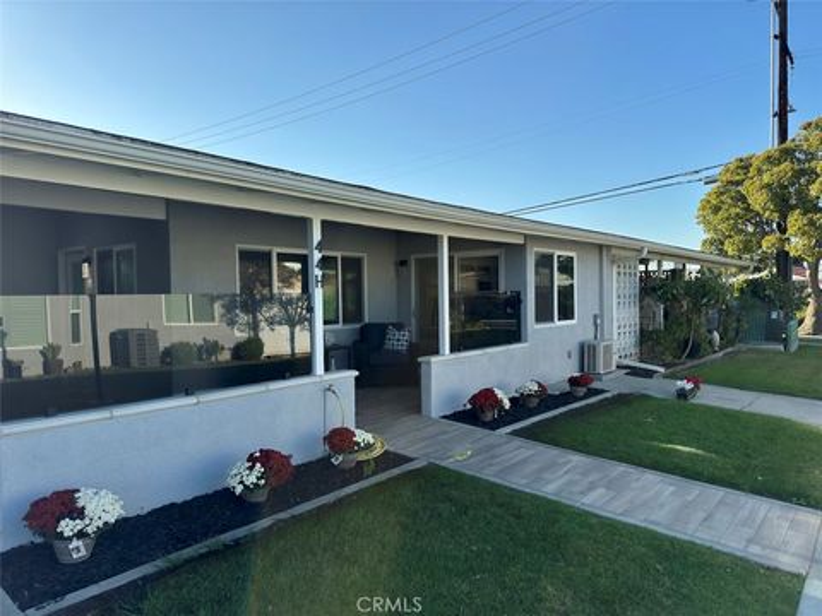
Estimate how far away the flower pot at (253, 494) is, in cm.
395.6
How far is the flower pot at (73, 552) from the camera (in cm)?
312.5
